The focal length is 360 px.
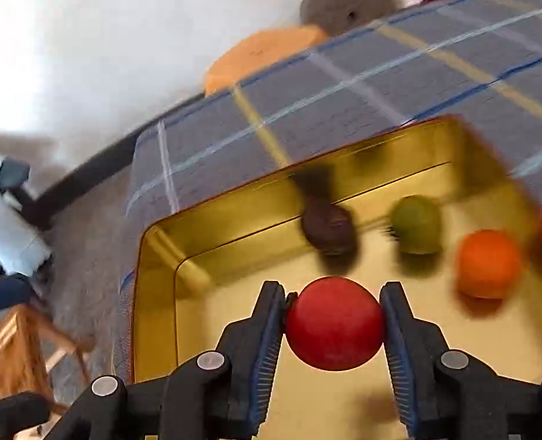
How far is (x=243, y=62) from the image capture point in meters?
0.87

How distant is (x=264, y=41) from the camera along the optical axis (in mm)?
929

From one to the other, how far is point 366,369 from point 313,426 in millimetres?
44

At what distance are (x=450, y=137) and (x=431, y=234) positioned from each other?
74mm

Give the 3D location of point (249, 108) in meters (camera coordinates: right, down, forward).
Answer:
(-0.027, -0.125, 0.395)

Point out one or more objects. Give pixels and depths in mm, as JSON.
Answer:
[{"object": "red fruit", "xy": [334, 323], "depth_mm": 100}, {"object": "brown fruit", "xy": [328, 227], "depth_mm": 219}, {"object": "orange", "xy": [489, 262], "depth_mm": 158}, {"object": "tin", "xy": [158, 270], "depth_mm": 246}]

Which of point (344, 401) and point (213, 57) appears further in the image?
point (213, 57)

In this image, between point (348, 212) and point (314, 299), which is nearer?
point (314, 299)

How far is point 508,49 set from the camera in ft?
1.01

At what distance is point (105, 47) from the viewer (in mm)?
1322

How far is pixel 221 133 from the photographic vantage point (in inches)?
14.99

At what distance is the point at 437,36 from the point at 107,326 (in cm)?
122.5

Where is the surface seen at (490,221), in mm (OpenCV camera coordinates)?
(141, 2, 202)

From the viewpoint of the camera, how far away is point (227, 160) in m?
0.34

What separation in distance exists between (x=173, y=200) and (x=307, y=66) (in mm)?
230

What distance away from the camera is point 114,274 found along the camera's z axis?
126.4cm

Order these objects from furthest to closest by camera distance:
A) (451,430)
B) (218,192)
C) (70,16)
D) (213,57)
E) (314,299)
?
(213,57) → (70,16) → (218,192) → (314,299) → (451,430)

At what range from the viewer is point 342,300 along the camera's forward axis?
104mm
